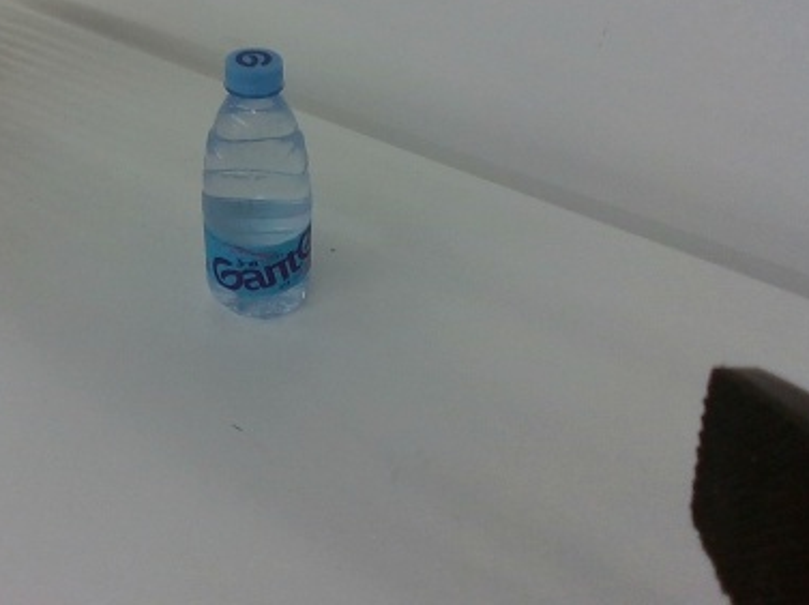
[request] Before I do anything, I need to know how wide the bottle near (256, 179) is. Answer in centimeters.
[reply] 6.0 cm.
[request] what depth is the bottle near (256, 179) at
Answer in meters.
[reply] 0.546 m.
